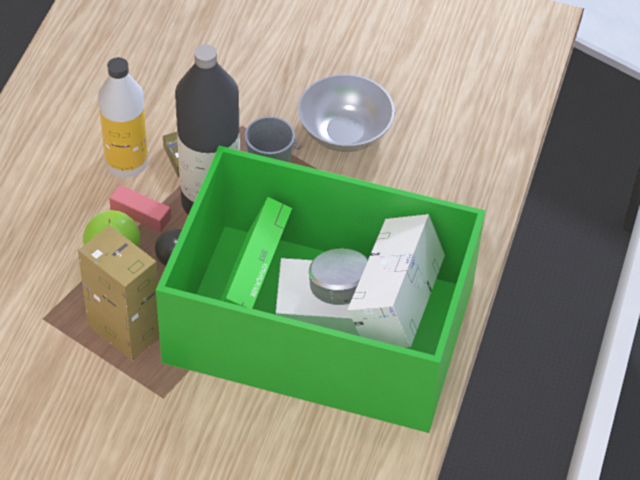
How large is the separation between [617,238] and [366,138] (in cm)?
114.2

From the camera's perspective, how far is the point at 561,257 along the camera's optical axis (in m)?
3.58

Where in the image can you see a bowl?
[346,112]

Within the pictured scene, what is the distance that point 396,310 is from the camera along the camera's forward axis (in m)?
2.23

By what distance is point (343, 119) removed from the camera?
8.709 feet

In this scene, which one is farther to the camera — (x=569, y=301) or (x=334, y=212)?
(x=569, y=301)

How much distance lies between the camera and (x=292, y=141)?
2497 millimetres

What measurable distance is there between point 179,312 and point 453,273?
0.42 meters

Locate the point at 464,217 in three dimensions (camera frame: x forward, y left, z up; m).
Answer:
(2.348, -0.197, 0.031)

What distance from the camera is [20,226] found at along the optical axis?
2.51m

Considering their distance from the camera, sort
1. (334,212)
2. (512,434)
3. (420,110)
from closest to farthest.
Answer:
(334,212) → (420,110) → (512,434)

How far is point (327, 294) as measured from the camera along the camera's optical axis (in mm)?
2307

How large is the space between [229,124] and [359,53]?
43.7cm

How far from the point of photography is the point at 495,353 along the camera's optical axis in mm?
3430

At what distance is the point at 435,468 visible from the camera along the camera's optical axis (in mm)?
2284

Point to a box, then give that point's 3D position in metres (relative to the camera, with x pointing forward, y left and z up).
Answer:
(120, 292), at (2.257, 0.261, -0.069)

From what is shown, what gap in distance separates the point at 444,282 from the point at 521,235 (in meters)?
1.18

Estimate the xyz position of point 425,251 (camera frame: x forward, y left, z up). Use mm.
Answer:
(2331, -143, -16)

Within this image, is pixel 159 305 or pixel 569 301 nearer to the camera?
pixel 159 305
